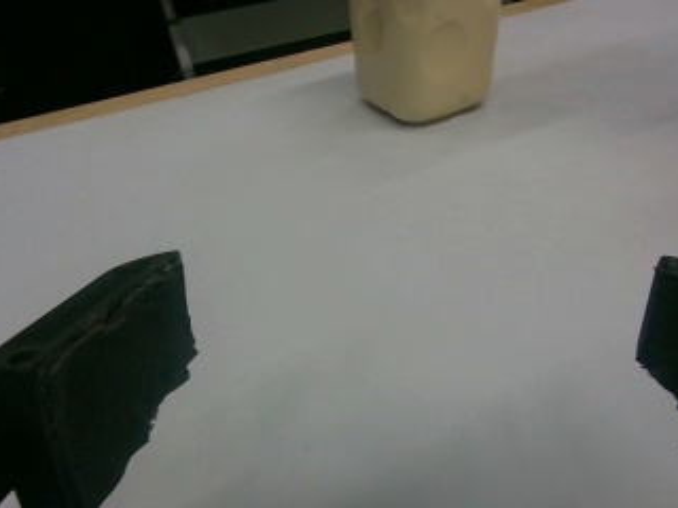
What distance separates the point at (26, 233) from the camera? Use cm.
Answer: Roughly 27.1cm from the viewpoint.
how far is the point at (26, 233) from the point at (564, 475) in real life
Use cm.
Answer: approx 29.1cm
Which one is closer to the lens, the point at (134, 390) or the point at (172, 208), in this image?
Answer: Closer: the point at (134, 390)
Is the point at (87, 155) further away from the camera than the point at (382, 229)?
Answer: yes
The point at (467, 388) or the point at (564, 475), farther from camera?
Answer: The point at (467, 388) is farther.
